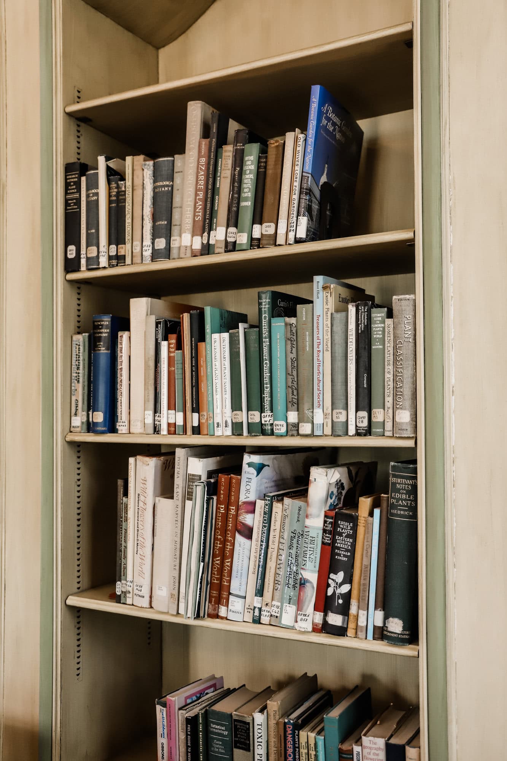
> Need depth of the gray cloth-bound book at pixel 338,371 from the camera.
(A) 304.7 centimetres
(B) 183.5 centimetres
(B) 183.5 centimetres
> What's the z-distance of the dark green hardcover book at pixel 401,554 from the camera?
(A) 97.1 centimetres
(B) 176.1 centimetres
(B) 176.1 centimetres
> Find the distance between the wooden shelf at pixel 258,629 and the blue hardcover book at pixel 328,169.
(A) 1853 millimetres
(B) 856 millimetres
(B) 856 millimetres
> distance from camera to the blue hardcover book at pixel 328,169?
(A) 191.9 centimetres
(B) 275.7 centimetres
(A) 191.9 centimetres
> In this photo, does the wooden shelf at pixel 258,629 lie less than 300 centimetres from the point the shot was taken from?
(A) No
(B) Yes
(B) Yes
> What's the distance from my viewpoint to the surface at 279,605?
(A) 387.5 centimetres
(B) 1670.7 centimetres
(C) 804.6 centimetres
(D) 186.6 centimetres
(D) 186.6 centimetres
